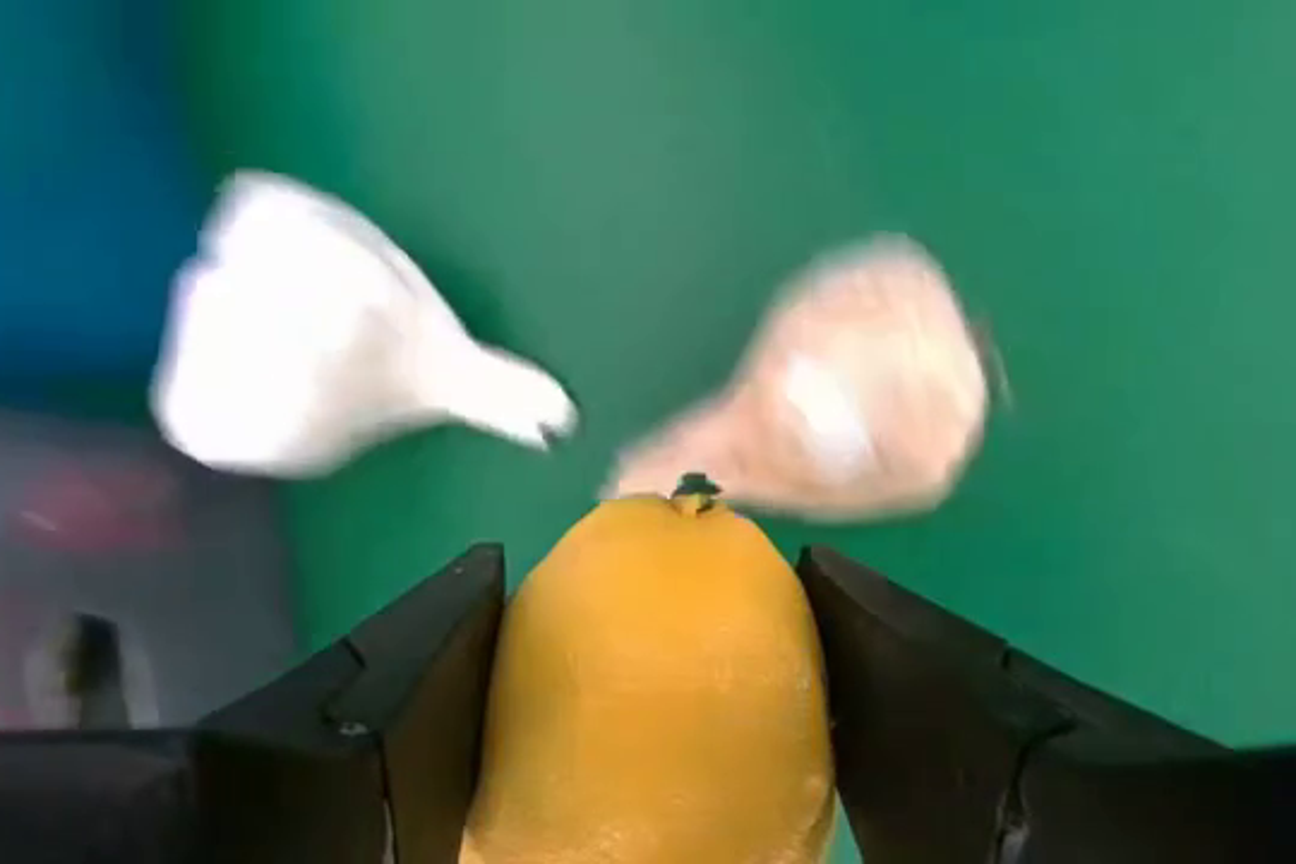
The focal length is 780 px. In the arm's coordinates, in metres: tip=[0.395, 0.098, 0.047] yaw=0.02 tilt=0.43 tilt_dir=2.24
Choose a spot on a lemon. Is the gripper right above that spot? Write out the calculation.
Lemon: at (651, 685)
Spot straight below the gripper: (659, 574)
Error right in the image ≈ 0.005 m
Error up in the image ≈ -0.006 m
Image right, in the arm's axes = (cos(yaw), sin(yaw)) = (cos(0.02), sin(0.02)) = (1.000, 0.020)
Image up, in the arm's axes = (-sin(yaw), cos(yaw)) = (-0.020, 1.000)
Move = error right * image right + error up * image up = 0.005 * (1.000, 0.020) + (-0.006) * (-0.020, 1.000) = (0.005, -0.006) m
Target = tip + move = (0.395, 0.098) + (0.005, -0.006) = (0.400, 0.092) m
Distance to move = sqrt(0.005^2 + (-0.006)^2) = 0.008 m
Lined up (within 0.02 m)? 0.008 < 0.02, so yes
